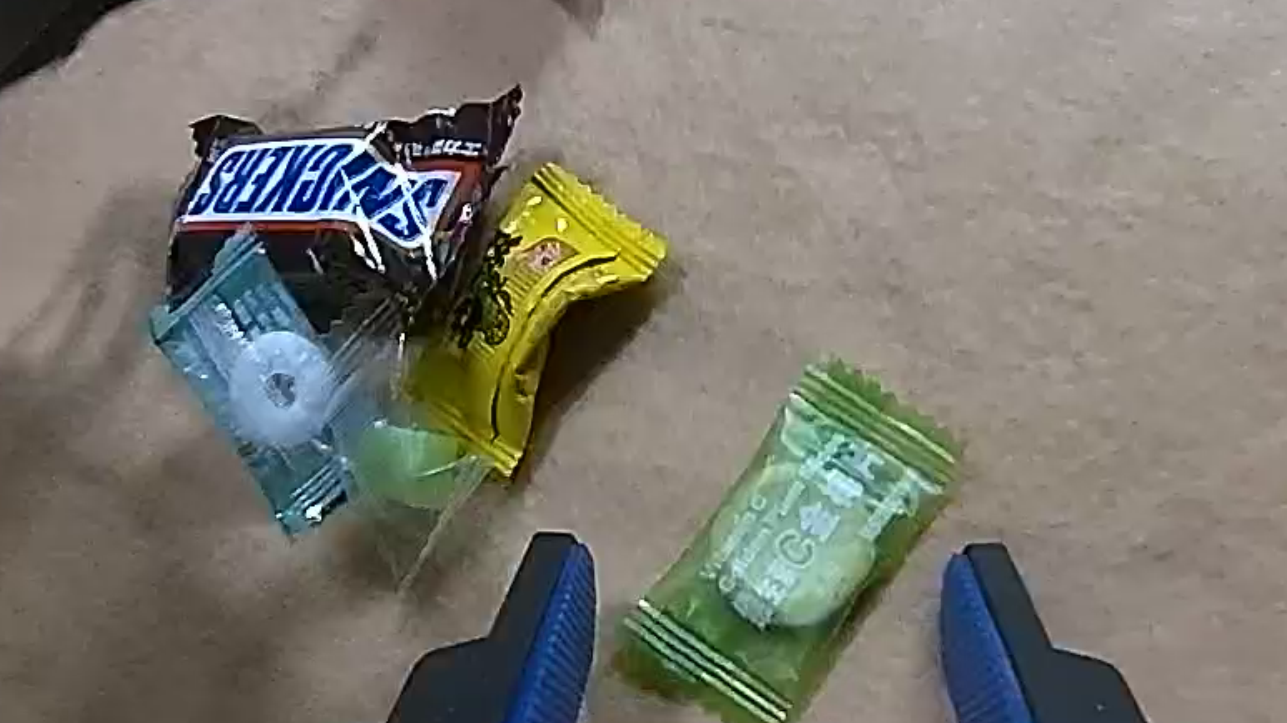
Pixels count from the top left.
> what length is the green packet near (844,485)
Answer in a sentence.
The physical length of the green packet near (844,485) comes to roughly 4.7 cm.
> Determine whether the green packet near (844,485) is narrower than 4 cm.
Yes
> Depth comparison between the green packet near (844,485) and the yellow packet near (566,244): which is farther? Answer in a sentence.
Comparing the yellow packet near (566,244) and the green packet near (844,485), the more distant object is the yellow packet.
